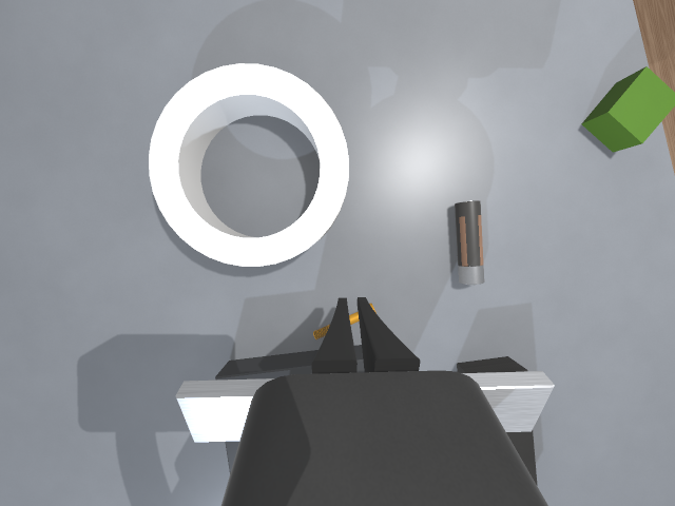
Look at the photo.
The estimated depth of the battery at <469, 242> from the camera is 6.2 inches.
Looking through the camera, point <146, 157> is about 6.5 inches away.
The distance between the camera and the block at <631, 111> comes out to 5.9 inches.
